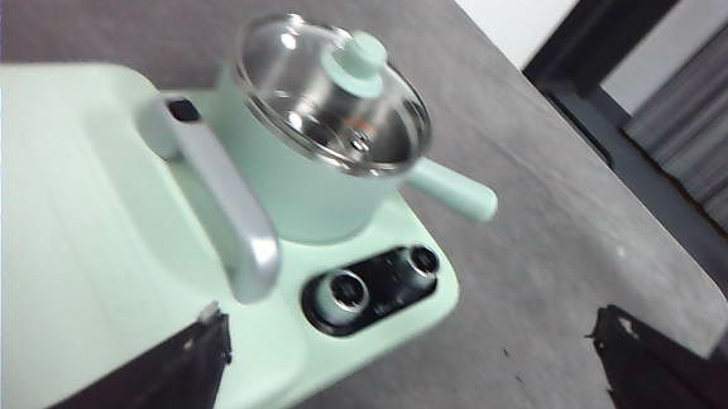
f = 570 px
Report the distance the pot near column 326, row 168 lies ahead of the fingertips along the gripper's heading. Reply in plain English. Depth-wise, along the approach, the pot near column 326, row 168 lies in front of the fingers by 9.6in.
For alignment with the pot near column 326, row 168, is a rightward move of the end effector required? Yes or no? No
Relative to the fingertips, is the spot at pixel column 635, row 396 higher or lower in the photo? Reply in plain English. The spot at pixel column 635, row 396 is lower in the photo.
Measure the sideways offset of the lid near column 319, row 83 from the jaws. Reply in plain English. The left-right offset of the lid near column 319, row 83 with respect to the end effector is 2.9in left.
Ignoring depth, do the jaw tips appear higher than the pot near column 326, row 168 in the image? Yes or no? No.
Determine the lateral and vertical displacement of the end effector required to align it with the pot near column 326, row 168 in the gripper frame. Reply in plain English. To center the pot near column 326, row 168 on the tool axis, the gripper moves 2.2in left and 1.8in down.
